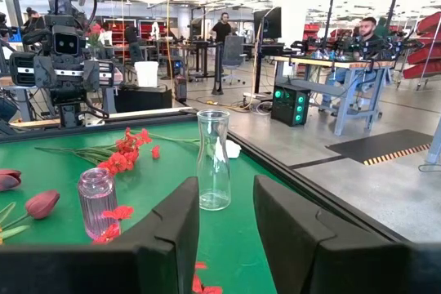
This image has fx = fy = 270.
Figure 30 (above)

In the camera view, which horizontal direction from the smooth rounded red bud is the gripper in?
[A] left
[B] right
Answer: B
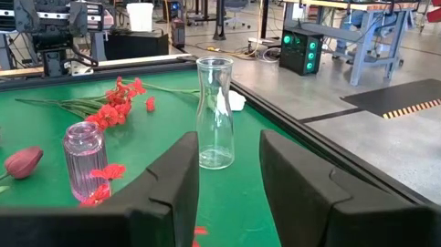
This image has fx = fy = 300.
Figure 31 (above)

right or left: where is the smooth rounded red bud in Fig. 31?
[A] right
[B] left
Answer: B
